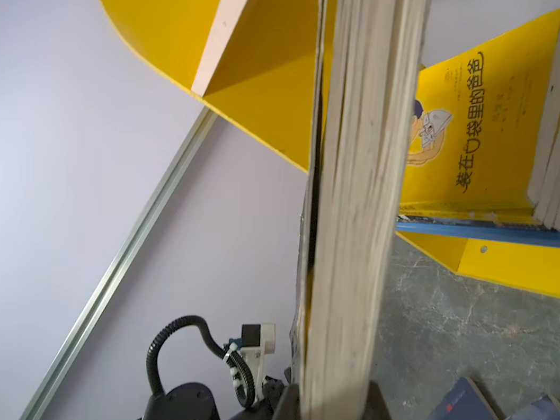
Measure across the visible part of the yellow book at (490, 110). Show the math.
Actual size ≈ 14.4 cm
Edges: (473, 220), (502, 35)
Apparent size = √((502 − 473)² + (220 − 35)²) = 187 px
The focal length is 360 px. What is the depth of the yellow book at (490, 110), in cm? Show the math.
Distance from the camera = focal length × actual size ÷ apparent size = 360 × 14.4 ÷ 187 = 27.7 cm
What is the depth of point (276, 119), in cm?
38.3
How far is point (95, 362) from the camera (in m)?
0.656
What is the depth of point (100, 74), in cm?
62.1
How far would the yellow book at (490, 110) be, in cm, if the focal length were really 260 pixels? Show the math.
Distance from the camera = focal length × actual size ÷ apparent size = 260 × 14.4 ÷ 187 = 20.0 cm
